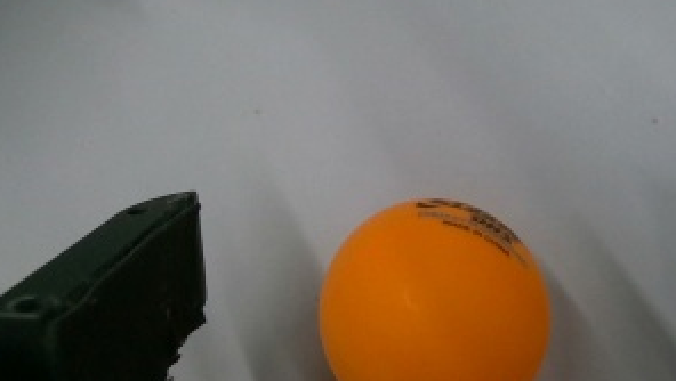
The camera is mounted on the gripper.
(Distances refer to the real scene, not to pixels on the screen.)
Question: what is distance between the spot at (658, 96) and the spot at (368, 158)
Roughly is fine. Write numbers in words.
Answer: seventy-nine millimetres

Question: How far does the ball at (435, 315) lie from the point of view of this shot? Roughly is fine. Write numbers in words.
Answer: seventy-three millimetres

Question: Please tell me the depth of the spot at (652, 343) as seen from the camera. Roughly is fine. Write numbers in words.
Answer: ninety-seven millimetres

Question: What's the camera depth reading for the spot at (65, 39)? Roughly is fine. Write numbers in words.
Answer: one hundred sixty-four millimetres

